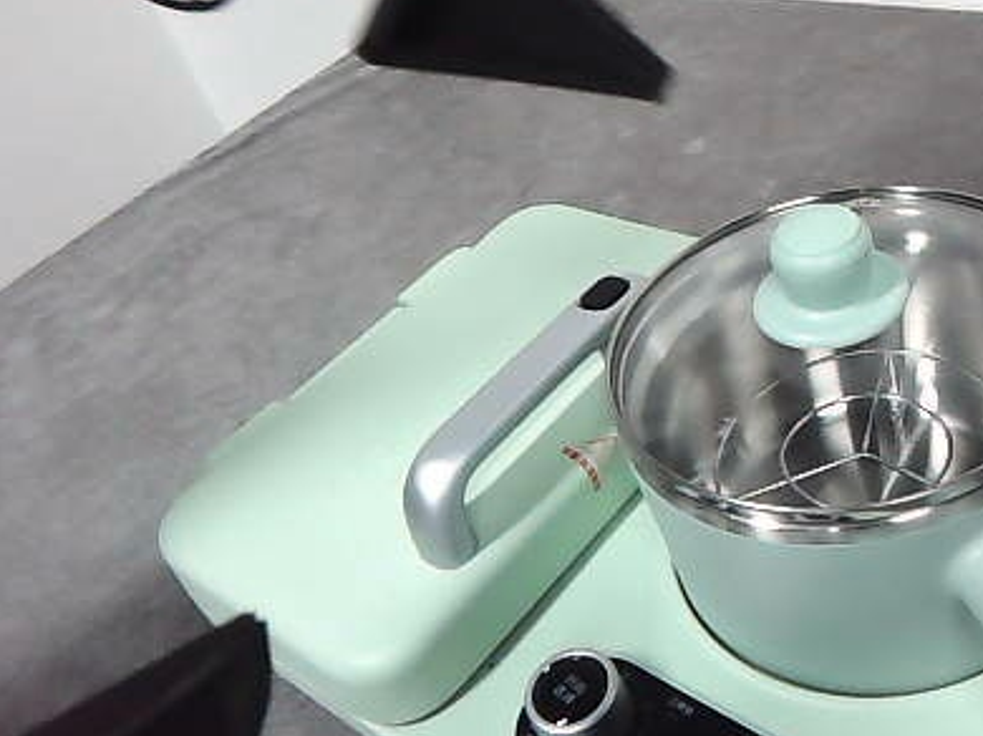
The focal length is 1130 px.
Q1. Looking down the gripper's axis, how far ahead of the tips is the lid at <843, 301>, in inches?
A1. About 8.8 inches.

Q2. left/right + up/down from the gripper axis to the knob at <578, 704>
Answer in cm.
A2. 2.7 centimetres to the left, 16.5 centimetres down.

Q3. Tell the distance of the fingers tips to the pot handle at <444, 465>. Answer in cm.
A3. About 28.9 centimetres.

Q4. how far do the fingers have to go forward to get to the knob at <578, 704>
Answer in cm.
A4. About 20.5 centimetres.

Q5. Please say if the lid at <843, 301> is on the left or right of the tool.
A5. Right.

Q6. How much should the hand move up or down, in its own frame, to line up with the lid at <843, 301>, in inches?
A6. 1.2 inches down.

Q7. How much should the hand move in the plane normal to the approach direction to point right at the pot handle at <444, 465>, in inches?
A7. 3.0 inches to the left, 4.1 inches down.

